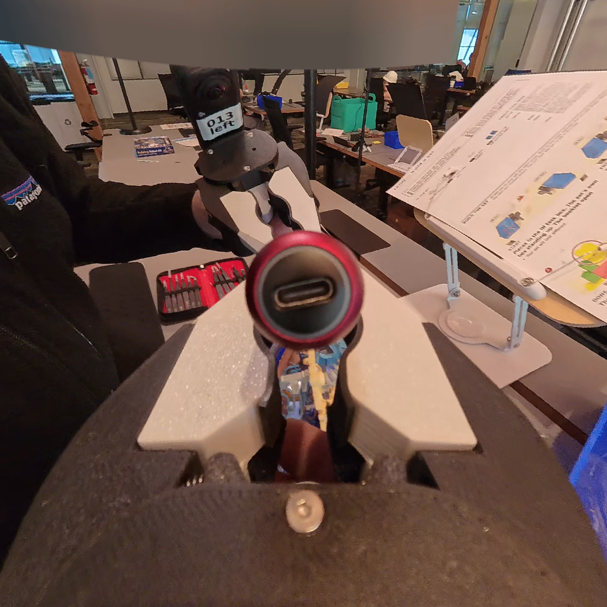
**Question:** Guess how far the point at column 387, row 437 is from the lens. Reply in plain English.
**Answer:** The point at column 387, row 437 lies at roughly 6.7 cm from the camera.

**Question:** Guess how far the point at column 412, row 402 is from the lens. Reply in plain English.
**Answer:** The point at column 412, row 402 lies at roughly 7.2 cm from the camera.

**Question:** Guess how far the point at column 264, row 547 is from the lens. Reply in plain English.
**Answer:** The point at column 264, row 547 lies at roughly 4.8 cm from the camera.

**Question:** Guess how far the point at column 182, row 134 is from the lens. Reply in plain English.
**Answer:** The point at column 182, row 134 lies at roughly 253.5 cm from the camera.

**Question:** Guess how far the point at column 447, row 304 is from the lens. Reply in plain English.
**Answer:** The point at column 447, row 304 lies at roughly 60.0 cm from the camera.

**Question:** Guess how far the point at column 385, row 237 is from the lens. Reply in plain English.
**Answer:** The point at column 385, row 237 lies at roughly 81.0 cm from the camera.

